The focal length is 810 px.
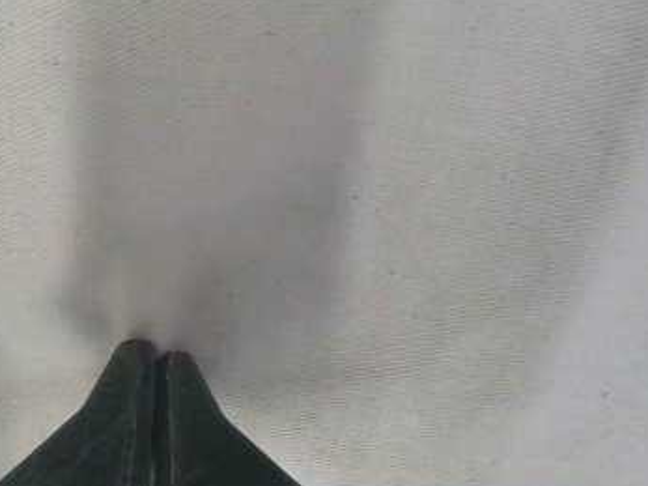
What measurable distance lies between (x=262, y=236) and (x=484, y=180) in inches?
1.43

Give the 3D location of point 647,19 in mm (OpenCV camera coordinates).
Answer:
(45, -32, 126)

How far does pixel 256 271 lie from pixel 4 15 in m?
0.059

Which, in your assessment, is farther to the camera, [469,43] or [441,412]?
[441,412]

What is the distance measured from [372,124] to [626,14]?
0.125ft

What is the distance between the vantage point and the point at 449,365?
0.486 ft

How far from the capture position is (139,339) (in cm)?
14.5

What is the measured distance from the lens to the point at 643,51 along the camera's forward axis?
0.420 feet

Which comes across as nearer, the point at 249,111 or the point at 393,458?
the point at 249,111

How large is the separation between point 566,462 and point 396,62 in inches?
3.19

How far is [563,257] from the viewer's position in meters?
0.140

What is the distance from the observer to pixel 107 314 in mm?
143

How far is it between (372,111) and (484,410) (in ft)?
0.194

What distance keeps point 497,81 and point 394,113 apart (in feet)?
0.051

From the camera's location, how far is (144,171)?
13.2cm

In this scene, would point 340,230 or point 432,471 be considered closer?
point 340,230

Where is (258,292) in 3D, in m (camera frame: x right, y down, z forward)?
(-0.012, 0.009, 0.141)

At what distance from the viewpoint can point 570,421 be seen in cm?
15.3

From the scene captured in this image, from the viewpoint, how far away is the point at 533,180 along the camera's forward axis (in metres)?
0.135

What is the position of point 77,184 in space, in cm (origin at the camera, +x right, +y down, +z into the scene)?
(-4.2, -1.0, 13.2)

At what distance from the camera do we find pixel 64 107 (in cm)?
12.7
